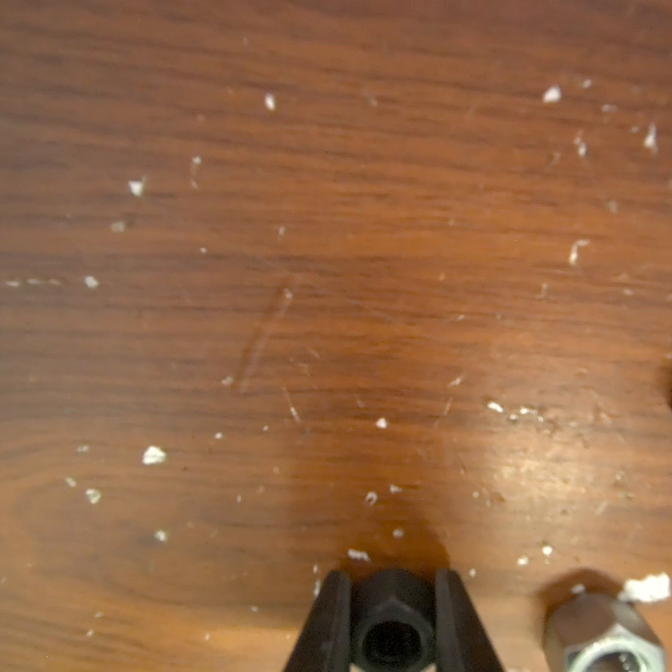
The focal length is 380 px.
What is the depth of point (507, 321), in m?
0.077
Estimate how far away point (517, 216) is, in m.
0.073
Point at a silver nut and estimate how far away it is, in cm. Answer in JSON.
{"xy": [599, 638], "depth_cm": 8.5}
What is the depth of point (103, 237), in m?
0.072
